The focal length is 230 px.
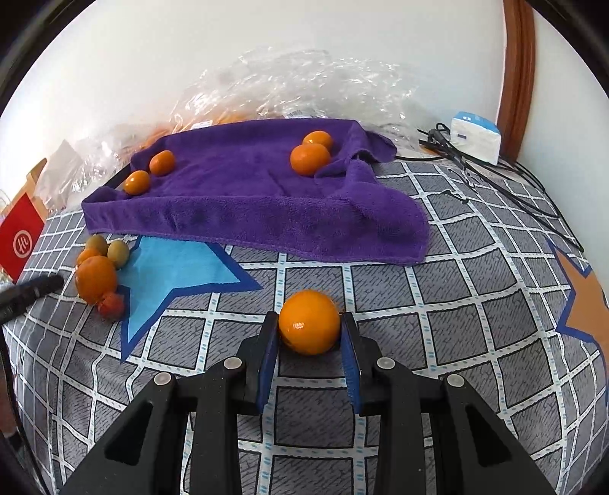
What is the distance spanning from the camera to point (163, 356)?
0.368 ft

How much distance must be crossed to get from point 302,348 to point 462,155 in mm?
355

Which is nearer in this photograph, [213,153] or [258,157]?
[258,157]

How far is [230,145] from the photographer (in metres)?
0.30

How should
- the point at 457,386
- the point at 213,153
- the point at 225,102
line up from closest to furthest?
the point at 457,386 → the point at 213,153 → the point at 225,102

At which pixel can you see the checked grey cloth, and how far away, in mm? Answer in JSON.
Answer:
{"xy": [476, 305], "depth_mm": 119}

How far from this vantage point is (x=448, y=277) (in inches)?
5.43

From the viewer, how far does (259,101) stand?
341 millimetres

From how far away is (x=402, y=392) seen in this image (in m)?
0.06

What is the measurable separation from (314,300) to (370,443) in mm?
76

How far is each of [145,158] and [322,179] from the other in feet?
0.94

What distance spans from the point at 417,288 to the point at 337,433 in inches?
3.82

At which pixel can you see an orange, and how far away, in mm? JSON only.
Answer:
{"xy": [309, 326], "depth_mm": 101}

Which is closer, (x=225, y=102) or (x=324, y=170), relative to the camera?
(x=324, y=170)

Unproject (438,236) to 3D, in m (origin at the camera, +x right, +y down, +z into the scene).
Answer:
(0.102, -0.018, 0.164)

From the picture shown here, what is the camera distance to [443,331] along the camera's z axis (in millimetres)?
115

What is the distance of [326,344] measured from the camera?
0.10 metres

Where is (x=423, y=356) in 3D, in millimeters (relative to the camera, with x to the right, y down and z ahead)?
(61, 52, 107)

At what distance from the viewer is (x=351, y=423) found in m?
0.09
